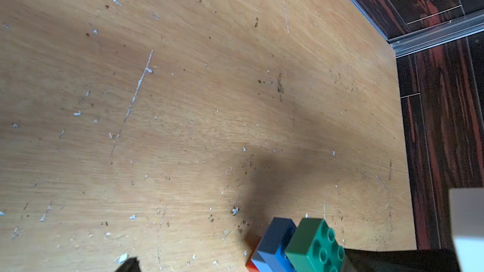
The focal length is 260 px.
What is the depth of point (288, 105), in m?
0.331
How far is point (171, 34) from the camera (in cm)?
22.8
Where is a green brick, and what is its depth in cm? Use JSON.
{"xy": [314, 252], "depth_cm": 17.7}
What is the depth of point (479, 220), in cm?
10.4
